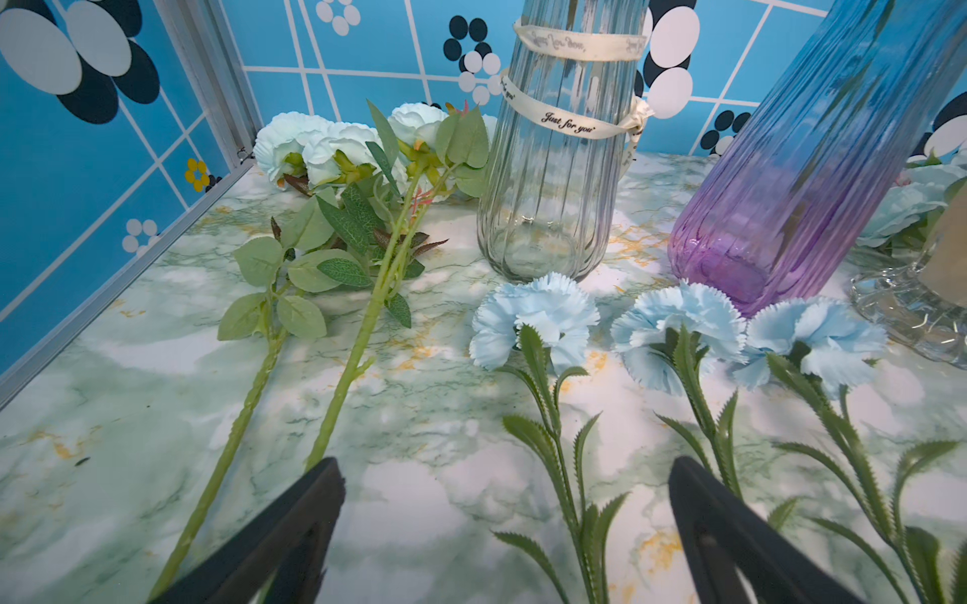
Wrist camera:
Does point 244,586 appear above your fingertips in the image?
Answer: No.
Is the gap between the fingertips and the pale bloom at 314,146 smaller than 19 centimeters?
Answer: No.
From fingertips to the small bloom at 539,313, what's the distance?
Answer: 92 millimeters.
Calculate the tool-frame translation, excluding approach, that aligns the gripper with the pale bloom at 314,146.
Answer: 148 millimeters left and 58 millimeters up.
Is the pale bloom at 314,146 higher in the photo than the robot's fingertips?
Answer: Yes.
